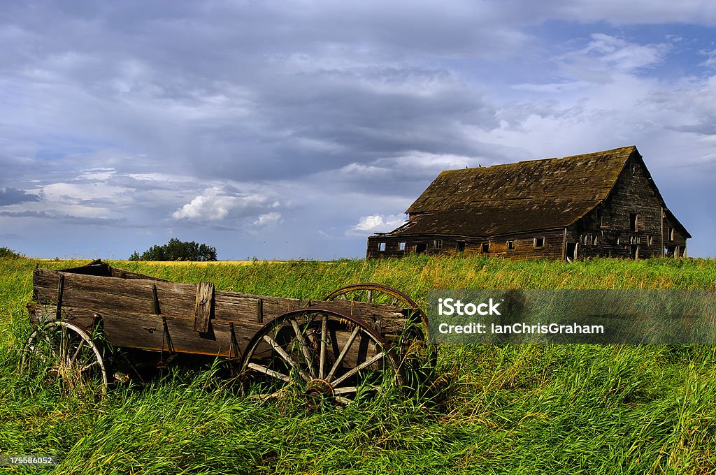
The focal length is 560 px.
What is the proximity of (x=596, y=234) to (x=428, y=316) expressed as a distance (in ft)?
77.6

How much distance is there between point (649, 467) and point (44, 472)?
4.84 meters

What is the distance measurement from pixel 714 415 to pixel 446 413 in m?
2.48

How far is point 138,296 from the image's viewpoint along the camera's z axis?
6285mm

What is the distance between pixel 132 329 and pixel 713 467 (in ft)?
19.1

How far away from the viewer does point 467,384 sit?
632 centimetres

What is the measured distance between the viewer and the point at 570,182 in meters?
32.2

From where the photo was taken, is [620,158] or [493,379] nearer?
[493,379]

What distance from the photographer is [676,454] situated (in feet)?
15.6

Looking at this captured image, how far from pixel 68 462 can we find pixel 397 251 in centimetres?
2920

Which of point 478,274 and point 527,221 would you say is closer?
point 478,274

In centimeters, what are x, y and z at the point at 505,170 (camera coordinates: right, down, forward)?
(970, -443, 3669)

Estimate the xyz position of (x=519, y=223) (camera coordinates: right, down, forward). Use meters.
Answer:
(8.71, -0.77, 30.22)

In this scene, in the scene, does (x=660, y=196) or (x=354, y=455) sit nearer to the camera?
(x=354, y=455)

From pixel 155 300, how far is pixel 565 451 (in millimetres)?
4412

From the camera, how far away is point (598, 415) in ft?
17.9

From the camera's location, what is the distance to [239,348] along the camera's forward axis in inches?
234

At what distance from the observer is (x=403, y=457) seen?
470 centimetres

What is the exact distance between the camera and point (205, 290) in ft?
19.6

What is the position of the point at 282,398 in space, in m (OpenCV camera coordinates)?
(-0.74, 1.58, 5.47)

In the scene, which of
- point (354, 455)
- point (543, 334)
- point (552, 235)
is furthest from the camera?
point (552, 235)

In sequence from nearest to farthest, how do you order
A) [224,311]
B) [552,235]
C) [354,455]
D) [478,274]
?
[354,455] < [224,311] < [478,274] < [552,235]

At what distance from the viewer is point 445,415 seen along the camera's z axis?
18.3 feet
